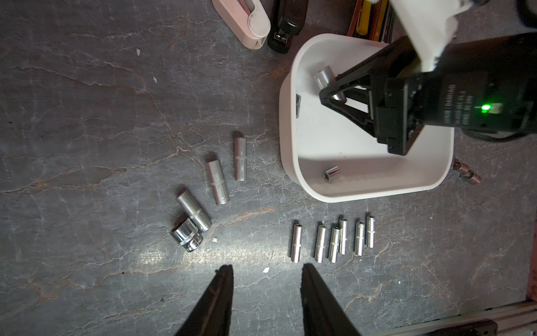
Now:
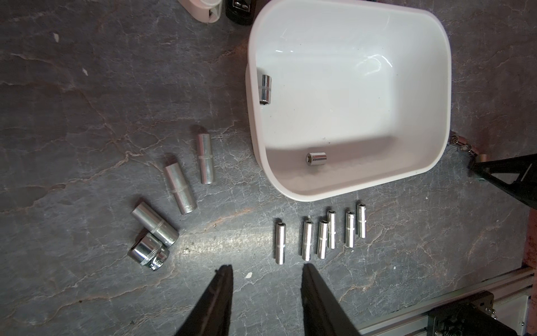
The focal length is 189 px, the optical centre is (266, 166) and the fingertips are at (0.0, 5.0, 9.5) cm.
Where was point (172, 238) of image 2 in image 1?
[207, 225]
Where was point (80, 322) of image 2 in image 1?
[119, 292]
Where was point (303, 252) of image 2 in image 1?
[316, 254]
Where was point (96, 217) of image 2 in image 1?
[146, 199]
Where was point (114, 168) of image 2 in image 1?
[166, 159]
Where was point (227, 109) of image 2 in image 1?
[261, 119]
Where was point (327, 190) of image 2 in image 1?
[343, 195]
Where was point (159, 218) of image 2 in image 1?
[198, 206]
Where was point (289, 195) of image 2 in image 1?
[312, 194]
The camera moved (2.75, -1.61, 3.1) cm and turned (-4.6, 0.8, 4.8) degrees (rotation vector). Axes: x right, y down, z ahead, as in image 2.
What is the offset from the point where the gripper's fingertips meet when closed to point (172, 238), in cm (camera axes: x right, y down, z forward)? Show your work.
In image 1: (207, 225)
Lens distortion: small
Without the rotation = (207, 225) rotated by (4.6, -0.8, -4.8) degrees = (210, 214)
Shift in x = 210 − 172 = 38 px
Pixels from centre = 210 − 266 = -56 px
Depth = (focal length × move right − pixels from centre × move ahead) / shift = (189 × 2.75 − (-56) × 3.1) / 38 = (519.75 − (-173.6)) / 38 = 693.35 / 38 = 18.2 cm
Right of the camera ≈ -9.1 cm
Down from the camera ≈ 6.6 cm
From the fingertips = (right, down, depth) − fingertips = (-9.1, 6.6, 18.2) − (0.0, 5.0, 9.5) = (-9.1, 1.6, 8.7) cm
Is that point where the fingertips would close? no
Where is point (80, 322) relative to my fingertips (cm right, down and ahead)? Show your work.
In image 1: (119, 292)
Lens distortion: small
Without the rotation = (119, 292) rotated by (4.6, -0.8, -4.8) degrees = (132, 284)
Shift in x = 132 − 80 = 52 px
Pixels from centre = 132 − 266 = -134 px
Depth = (focal length × move right − pixels from centre × move ahead) / shift = (189 × 2.75 − (-134) × 3.1) / 52 = (519.75 − (-415.4)) / 52 = 935.15 / 52 = 18.0 cm
Right of the camera ≈ -17.9 cm
Down from the camera ≈ 14.0 cm
From the fingertips = (right, down, depth) − fingertips = (-17.9, 14.0, 18.0) − (0.0, 5.0, 9.5) = (-17.9, 9.0, 8.5) cm
Is that point where the fingertips would close? no
